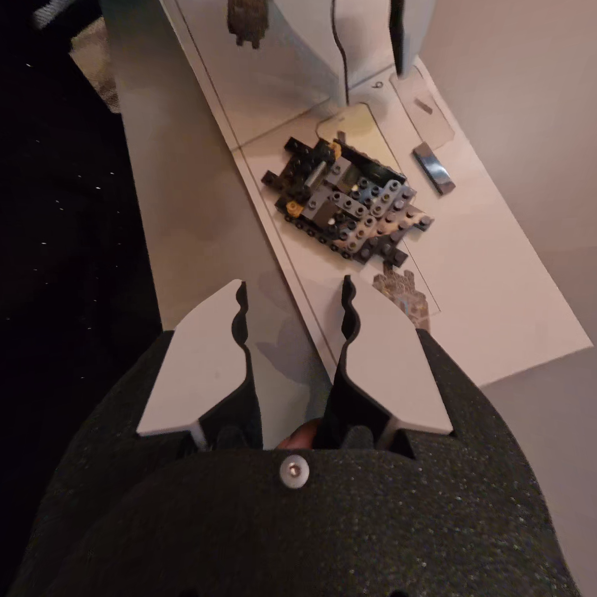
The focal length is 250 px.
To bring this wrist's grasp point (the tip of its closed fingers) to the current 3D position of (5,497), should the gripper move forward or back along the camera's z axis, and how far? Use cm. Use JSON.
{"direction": "forward", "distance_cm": 4.5}

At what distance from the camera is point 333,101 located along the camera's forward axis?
6.23 inches

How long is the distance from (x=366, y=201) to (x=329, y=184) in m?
0.024

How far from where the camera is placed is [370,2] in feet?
0.526

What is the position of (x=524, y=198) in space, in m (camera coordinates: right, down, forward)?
(0.125, -0.055, 0.138)

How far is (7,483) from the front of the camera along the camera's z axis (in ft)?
0.615

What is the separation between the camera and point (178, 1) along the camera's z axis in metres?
0.183

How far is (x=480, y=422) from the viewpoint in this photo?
0.062m

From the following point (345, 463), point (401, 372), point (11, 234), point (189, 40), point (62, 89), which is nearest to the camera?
point (345, 463)

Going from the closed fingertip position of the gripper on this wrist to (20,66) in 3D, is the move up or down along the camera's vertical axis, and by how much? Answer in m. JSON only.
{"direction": "up", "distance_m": 0.161}

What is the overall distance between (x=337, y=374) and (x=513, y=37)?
0.220 m

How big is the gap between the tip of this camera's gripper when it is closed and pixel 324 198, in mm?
52

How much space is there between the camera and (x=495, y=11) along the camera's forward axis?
0.148 meters

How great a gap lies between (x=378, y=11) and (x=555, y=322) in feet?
0.700

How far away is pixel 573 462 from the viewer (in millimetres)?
125

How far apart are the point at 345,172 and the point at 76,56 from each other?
0.265 m

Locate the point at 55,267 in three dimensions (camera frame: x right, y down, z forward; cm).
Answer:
(-16.6, -2.1, 17.1)

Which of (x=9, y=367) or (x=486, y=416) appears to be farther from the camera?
(x=9, y=367)

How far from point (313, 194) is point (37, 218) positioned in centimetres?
18.4

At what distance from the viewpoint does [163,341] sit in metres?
0.086

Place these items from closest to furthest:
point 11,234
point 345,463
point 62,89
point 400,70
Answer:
point 345,463
point 400,70
point 11,234
point 62,89

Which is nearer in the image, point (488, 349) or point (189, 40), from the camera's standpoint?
point (488, 349)

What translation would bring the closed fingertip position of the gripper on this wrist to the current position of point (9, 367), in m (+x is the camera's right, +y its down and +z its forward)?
(-0.187, 0.054, 0.019)

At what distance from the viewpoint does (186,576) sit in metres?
0.038

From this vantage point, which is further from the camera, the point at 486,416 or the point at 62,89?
the point at 62,89

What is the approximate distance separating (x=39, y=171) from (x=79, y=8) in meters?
0.183

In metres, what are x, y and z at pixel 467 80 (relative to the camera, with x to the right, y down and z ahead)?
(0.100, -0.129, 0.148)
